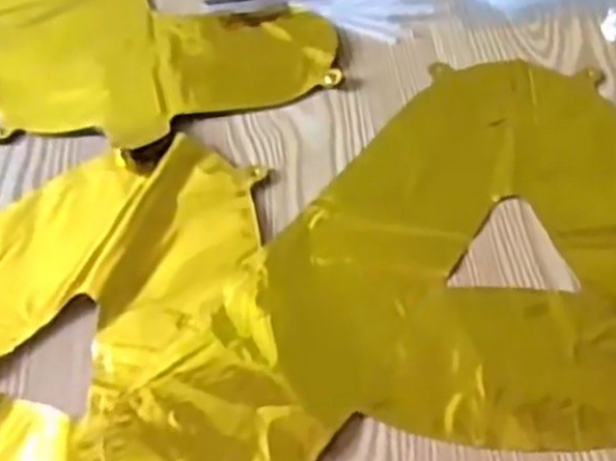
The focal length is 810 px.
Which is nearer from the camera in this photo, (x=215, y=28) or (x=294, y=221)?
(x=294, y=221)

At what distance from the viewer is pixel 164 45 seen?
642 mm

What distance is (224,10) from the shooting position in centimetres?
65.9

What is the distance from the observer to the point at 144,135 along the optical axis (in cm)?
57.3

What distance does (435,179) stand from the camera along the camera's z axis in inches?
20.08

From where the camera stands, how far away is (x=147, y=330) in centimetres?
47.1

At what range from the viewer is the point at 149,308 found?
0.481 meters

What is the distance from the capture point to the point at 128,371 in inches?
17.94

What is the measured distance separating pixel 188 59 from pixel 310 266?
0.226 metres

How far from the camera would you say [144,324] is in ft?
1.553

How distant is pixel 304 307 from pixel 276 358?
3.5 centimetres

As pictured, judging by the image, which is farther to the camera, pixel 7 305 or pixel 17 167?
pixel 17 167

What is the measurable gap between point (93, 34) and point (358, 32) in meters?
0.213

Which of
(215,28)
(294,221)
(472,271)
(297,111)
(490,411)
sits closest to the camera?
(490,411)

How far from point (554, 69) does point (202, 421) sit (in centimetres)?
33.2

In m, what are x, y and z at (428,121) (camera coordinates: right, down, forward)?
(0.082, -0.074, 0.543)

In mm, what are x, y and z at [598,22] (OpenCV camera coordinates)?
(217, -156, 577)

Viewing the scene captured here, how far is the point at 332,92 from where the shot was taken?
0.580 metres

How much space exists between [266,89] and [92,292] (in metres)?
0.193

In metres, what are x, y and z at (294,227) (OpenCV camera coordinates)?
(-0.008, -0.002, 0.509)

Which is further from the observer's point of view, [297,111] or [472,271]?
[297,111]

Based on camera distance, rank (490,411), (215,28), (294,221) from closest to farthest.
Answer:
1. (490,411)
2. (294,221)
3. (215,28)

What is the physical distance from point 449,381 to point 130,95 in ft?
1.064
